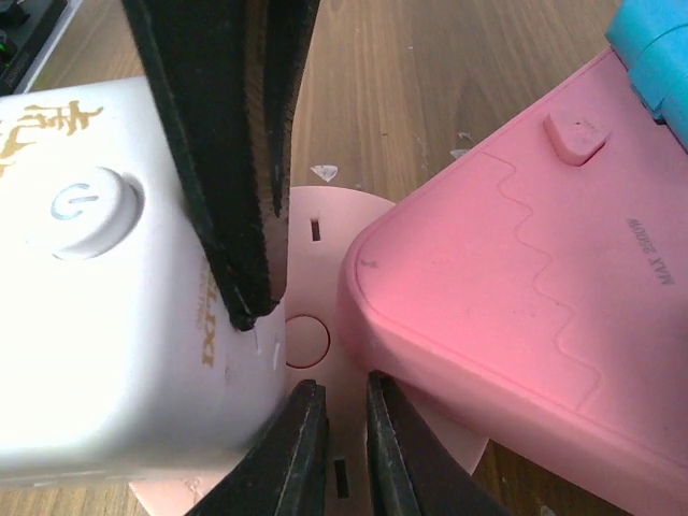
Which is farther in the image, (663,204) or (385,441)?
(663,204)

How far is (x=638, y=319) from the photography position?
77mm

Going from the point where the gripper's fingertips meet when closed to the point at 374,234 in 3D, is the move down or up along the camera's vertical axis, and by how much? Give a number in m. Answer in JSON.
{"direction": "up", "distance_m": 0.038}

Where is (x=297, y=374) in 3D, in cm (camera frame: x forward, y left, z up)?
(9.6, 1.1, -2.6)

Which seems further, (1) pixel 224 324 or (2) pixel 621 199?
(2) pixel 621 199

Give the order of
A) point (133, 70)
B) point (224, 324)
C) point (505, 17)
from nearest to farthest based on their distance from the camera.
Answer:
point (224, 324) → point (505, 17) → point (133, 70)

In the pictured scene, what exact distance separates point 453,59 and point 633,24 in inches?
4.02

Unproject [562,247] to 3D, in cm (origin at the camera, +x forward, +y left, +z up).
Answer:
(8.6, -4.4, 0.2)

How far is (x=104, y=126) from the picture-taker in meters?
0.060

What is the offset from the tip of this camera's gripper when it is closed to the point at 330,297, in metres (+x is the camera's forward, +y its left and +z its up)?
(0.011, 0.004, 0.023)

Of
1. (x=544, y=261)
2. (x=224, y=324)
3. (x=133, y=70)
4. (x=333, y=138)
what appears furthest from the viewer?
(x=133, y=70)

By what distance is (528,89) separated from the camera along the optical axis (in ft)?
0.623

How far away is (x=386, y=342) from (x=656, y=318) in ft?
0.165

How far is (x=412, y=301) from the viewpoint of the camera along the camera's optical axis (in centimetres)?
7.9

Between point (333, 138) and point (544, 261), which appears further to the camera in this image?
point (333, 138)

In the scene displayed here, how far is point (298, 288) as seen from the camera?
0.107m

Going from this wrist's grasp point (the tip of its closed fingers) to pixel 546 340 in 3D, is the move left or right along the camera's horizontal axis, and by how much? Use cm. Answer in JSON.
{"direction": "right", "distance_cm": 3.5}

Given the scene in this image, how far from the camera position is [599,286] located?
8.1 centimetres

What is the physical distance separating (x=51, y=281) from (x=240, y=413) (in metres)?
0.031

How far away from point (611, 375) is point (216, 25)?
7.8cm

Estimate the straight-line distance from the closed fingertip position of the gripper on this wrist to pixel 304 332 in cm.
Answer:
1.9

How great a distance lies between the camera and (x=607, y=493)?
0.075m

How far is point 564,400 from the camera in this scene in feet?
0.225

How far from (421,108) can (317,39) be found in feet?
0.290

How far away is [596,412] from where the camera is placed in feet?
0.221

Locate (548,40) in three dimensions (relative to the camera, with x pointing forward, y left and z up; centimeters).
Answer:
(20.6, -10.0, 10.8)

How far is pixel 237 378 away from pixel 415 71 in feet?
0.634
